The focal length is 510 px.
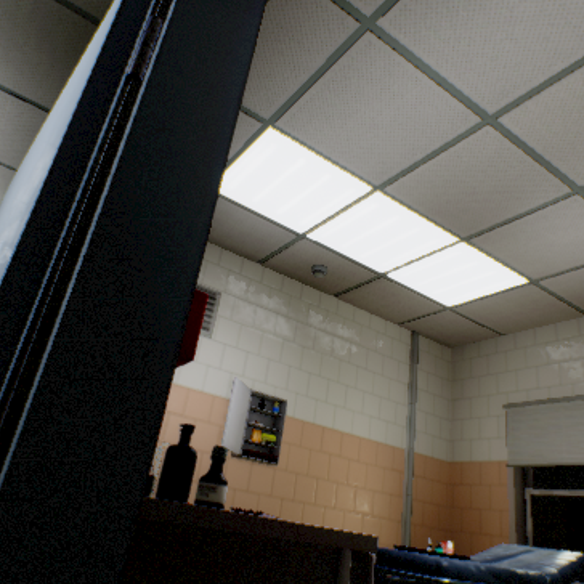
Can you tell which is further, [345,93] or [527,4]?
[345,93]

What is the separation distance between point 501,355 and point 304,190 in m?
3.47

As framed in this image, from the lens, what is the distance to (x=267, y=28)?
2815 millimetres

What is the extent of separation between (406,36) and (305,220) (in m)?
1.96

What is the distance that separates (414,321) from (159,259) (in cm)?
547

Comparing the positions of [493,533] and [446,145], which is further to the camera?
[493,533]

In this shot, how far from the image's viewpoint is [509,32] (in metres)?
2.63

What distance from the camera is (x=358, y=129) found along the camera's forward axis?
3402 mm

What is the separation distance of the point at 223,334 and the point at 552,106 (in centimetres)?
325

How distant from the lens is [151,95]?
103 cm

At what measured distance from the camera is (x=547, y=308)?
5.33m

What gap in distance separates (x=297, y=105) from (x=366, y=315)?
3232mm

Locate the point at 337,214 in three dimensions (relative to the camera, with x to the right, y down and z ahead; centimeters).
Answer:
(39, -66, 435)

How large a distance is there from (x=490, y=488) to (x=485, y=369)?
4.44ft

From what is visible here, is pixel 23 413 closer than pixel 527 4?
Yes

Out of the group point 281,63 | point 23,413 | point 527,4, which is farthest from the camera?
point 281,63

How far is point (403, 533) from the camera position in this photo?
5406mm

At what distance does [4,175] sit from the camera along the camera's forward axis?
4.53m

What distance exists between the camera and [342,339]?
18.8ft

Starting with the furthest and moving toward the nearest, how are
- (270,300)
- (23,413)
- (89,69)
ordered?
(270,300) → (89,69) → (23,413)

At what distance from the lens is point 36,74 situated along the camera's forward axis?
3.38 metres

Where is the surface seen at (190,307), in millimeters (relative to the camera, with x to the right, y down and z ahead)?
(-199, 30, 1009)

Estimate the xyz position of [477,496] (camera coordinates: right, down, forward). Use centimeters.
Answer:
(206, 226, 568)
